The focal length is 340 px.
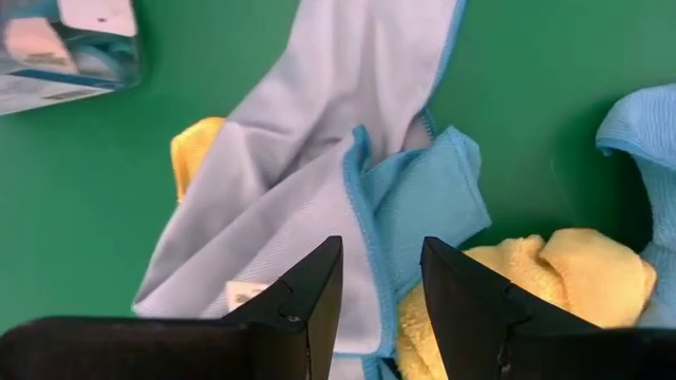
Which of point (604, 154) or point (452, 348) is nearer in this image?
point (452, 348)

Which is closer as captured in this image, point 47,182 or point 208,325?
point 208,325

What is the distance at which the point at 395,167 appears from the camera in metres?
0.19

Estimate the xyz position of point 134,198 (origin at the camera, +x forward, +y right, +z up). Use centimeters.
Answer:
(23.6, -14.4, -0.4)

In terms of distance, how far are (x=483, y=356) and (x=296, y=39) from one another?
199mm

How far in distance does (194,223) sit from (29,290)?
0.15 meters

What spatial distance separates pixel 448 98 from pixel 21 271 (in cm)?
32.4

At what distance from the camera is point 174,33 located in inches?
8.85

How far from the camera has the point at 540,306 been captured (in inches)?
2.46

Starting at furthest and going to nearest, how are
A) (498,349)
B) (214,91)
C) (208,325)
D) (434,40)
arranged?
1. (214,91)
2. (434,40)
3. (498,349)
4. (208,325)

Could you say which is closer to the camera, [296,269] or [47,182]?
[296,269]

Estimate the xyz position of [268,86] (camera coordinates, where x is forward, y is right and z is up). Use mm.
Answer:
(211, -45, 67)

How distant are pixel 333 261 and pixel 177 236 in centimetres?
15.4

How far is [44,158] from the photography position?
238 mm

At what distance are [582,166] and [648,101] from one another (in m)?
0.05

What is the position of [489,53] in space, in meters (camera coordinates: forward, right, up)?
(0.213, 0.093, 0.088)

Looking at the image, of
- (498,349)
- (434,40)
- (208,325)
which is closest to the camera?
(208,325)

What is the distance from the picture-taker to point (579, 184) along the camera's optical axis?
8.54 inches

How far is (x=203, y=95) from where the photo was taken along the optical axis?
22.7 cm

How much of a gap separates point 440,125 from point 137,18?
212 millimetres

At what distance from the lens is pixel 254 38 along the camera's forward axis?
22.2 centimetres

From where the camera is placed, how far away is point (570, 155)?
215 millimetres

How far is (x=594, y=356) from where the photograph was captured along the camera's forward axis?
1.56 inches
